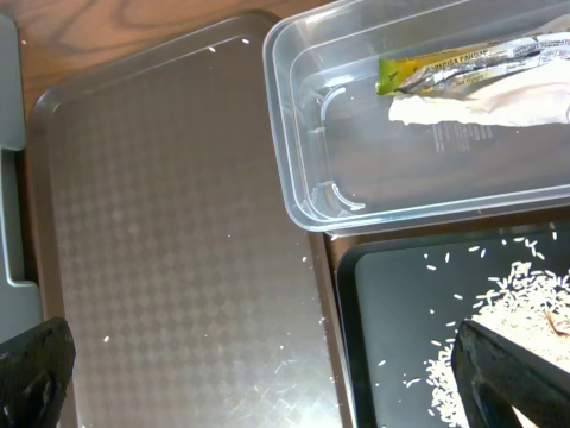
[INFO] the wrapper located at (487, 54) z distance from camera: 25.6 centimetres
[INFO] point (502, 207) depth from viewpoint: 29.0 centimetres
[INFO] depth at point (424, 31): 27.7 centimetres
[INFO] point (337, 354) vs point (525, 372) farther: point (337, 354)
[INFO] point (297, 377) → the wrapper located at (487, 54) length: 27.6 centimetres
[INFO] point (297, 377) distance from viewpoint: 32.3 centimetres
